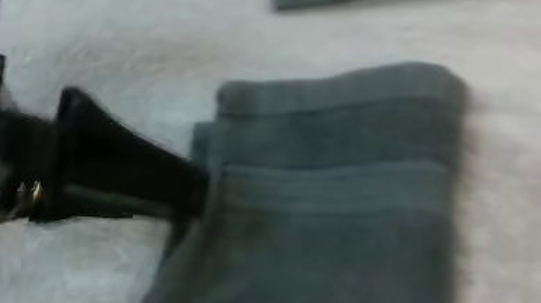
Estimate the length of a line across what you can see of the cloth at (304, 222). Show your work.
Actual size ≈ 12.9 cm
Edges: (203, 216), (452, 233)
Apparent size = √((452 − 203)² + (233 − 216)²) = 250 px
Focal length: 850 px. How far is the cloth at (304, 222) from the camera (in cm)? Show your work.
Depth = focal length × actual size ÷ apparent size = 850 × 12.9 ÷ 250 = 43.9 cm
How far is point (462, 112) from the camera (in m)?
0.436
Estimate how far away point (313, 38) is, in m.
0.481
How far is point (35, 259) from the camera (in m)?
0.484
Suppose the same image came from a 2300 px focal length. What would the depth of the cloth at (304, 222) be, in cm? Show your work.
Depth = focal length × actual size ÷ apparent size = 2300 × 12.9 ÷ 250 = 118.7 cm
